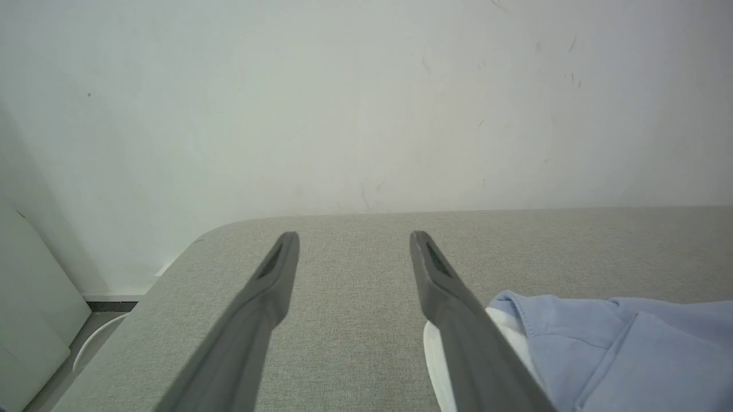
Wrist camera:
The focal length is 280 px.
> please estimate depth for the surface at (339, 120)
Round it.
~57 centimeters.
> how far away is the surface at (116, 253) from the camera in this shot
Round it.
~72 centimeters.
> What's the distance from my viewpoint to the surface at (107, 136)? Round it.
~57 centimeters.
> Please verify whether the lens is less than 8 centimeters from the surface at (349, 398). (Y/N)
N.
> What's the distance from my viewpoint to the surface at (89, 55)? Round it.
~50 centimeters.
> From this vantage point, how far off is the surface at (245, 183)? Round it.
~63 centimeters.
